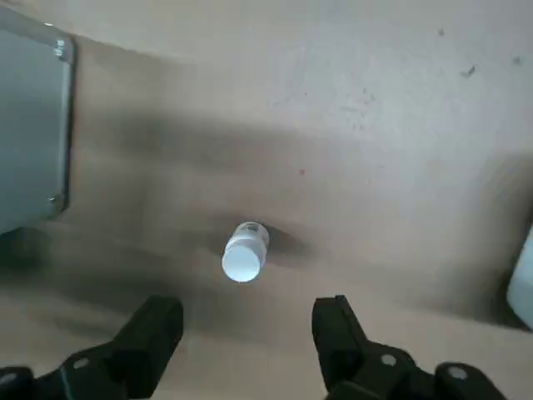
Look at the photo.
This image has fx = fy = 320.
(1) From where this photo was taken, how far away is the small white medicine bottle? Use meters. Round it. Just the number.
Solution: 0.24
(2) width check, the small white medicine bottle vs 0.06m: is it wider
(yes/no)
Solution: no
